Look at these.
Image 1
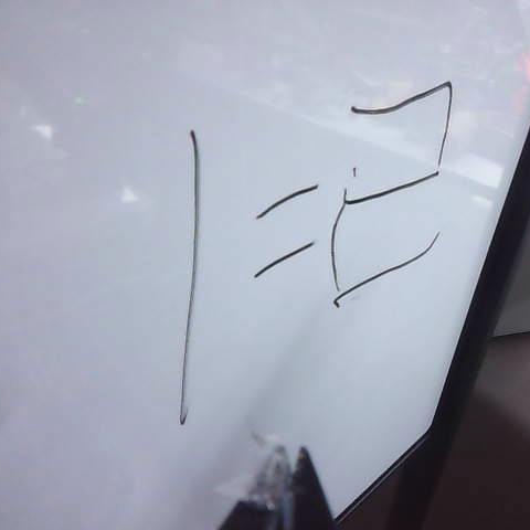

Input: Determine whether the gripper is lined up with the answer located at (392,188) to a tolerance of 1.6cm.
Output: Nope.
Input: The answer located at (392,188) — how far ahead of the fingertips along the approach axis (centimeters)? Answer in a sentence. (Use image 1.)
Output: The gripper's remaining advance to be level with the answer located at (392,188) is 17.7cm.
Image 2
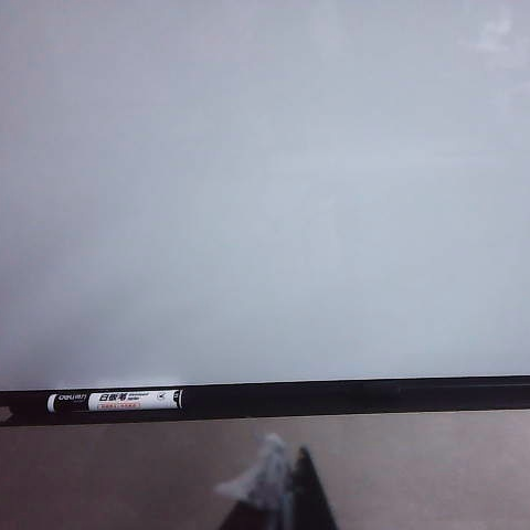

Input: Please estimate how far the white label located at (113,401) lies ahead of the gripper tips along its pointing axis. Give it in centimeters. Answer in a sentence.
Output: In the gripper's forward direction, the gap from the tips to the white label located at (113,401) measures 24.8cm.
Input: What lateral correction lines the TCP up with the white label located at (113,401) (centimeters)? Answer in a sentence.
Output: The side-to-side move that centers the gripper on the white label located at (113,401) is 18.1cm left.
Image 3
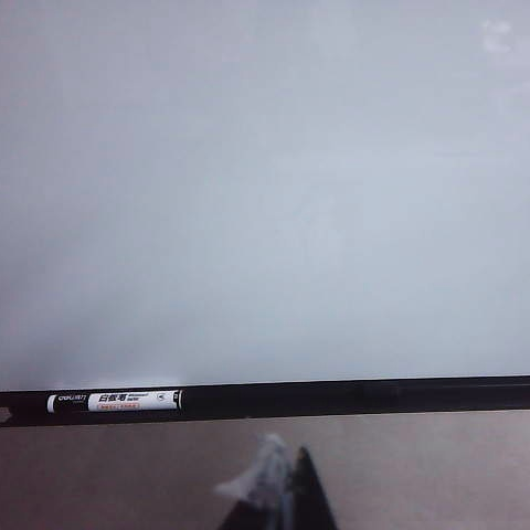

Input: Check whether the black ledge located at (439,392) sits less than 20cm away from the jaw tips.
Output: Nope.
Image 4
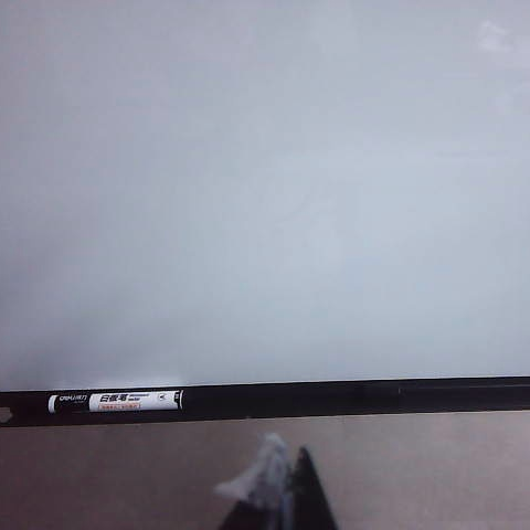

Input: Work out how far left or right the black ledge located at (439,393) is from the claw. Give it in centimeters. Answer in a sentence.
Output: Measured sideways from the fingers, the position of the black ledge located at (439,393) is 10.1cm right.
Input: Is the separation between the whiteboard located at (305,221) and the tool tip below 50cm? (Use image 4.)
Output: Yep.
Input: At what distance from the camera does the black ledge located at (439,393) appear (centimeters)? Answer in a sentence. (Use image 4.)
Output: From the lens, the black ledge located at (439,393) is about 46.0cm away.
